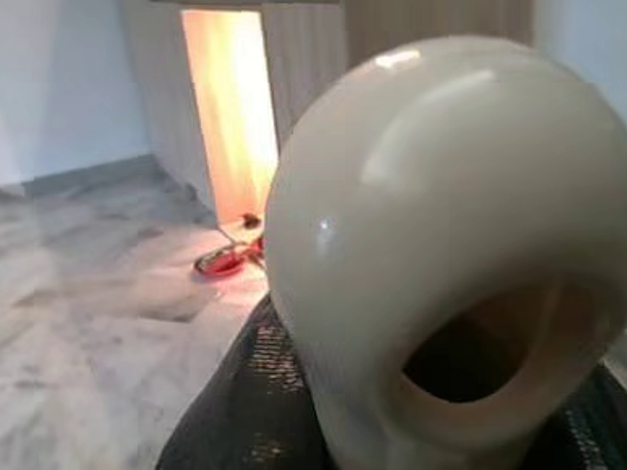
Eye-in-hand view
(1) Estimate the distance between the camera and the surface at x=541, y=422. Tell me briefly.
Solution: Estimated at 59 millimeters.
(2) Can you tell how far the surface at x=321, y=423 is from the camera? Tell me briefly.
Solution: The depth is 60 millimeters.
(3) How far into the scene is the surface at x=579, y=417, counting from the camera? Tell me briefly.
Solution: I'd estimate 64 millimeters.
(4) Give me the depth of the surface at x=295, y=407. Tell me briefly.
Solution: The surface at x=295, y=407 sits about 63 millimeters away.
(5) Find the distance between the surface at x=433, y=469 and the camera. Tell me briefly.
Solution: It's roughly 58 millimeters from the lens.
